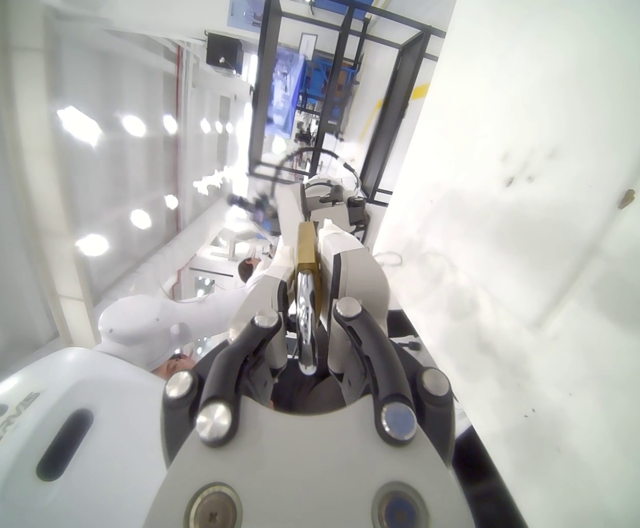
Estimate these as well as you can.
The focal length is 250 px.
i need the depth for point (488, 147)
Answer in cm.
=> 29.5 cm, roughly.
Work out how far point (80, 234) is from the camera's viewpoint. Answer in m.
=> Looks like 3.579 m.
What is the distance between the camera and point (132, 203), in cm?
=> I'd estimate 424.1 cm.
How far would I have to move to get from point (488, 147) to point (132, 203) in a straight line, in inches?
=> It comes to 214.0 in.
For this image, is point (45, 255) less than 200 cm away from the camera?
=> nope
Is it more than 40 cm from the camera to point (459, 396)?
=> nope
